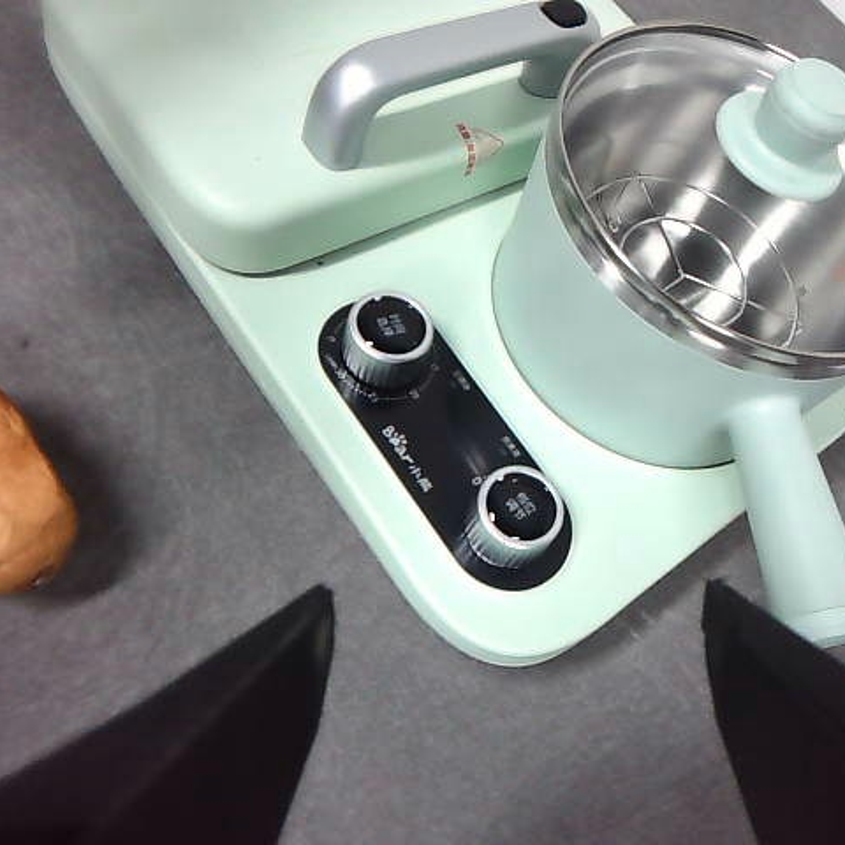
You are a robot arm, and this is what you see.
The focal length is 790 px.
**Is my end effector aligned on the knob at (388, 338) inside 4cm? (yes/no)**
No.

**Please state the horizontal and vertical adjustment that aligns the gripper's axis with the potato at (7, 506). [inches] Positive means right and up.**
(-6.7, -2.0)

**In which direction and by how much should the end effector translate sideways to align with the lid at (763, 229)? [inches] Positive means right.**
4.0

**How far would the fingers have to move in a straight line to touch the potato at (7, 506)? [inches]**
8.7

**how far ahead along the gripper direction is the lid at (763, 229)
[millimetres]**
235

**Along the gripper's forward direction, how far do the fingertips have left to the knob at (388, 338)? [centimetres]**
18.8

